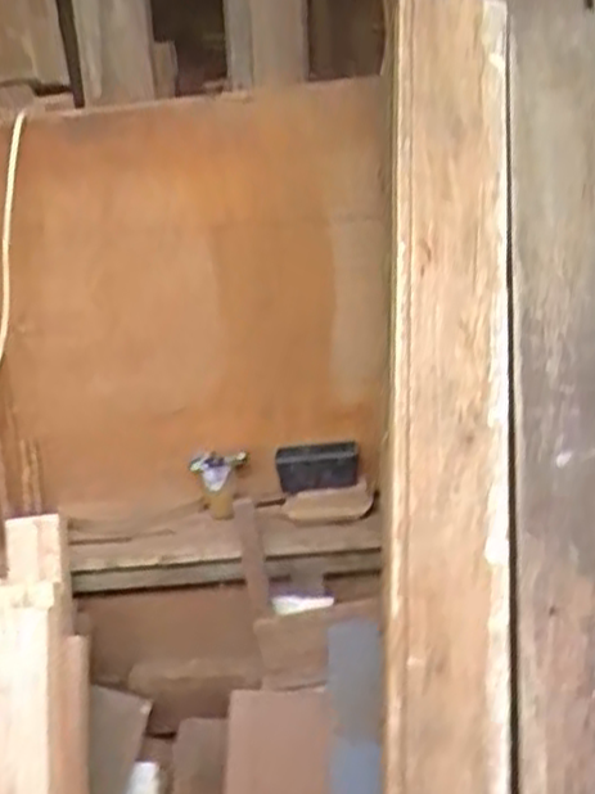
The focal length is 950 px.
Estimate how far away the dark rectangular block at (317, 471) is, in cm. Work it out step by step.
Edge pixels: (276, 472), (360, 461)
True span ≈ 13.7 cm
Span in the image = √((360 - 276)² + (472 - 461)²) = 85 px
Distance = focal length · true span / span in the image = 950 · 13.7 / 85 = 153.1 cm
